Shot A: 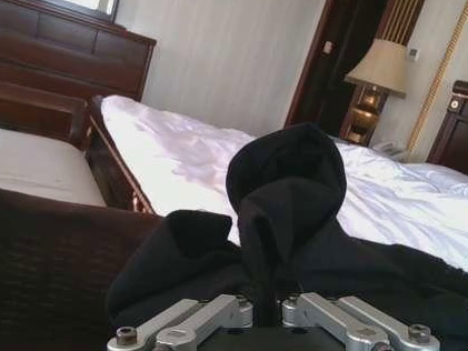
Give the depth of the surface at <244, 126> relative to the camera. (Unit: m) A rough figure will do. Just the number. 4.2
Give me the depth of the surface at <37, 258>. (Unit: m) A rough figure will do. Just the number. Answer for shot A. 0.5
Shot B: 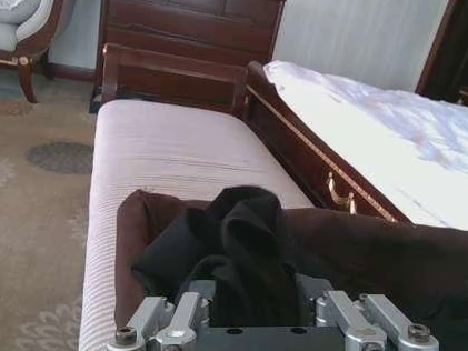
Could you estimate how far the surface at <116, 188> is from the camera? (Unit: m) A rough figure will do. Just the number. 0.9
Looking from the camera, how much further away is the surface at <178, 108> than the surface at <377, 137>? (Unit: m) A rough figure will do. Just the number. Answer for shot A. 0.6
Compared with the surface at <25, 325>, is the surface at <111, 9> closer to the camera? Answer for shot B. Nope.
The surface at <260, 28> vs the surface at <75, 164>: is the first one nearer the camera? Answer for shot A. Nope.
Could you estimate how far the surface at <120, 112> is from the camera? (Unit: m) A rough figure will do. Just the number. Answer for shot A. 1.4
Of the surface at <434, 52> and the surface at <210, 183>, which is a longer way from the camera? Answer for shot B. surface at <434, 52>
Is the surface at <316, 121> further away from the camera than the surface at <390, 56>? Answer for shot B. Nope.
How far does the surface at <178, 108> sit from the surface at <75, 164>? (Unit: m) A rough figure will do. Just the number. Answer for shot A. 2.6
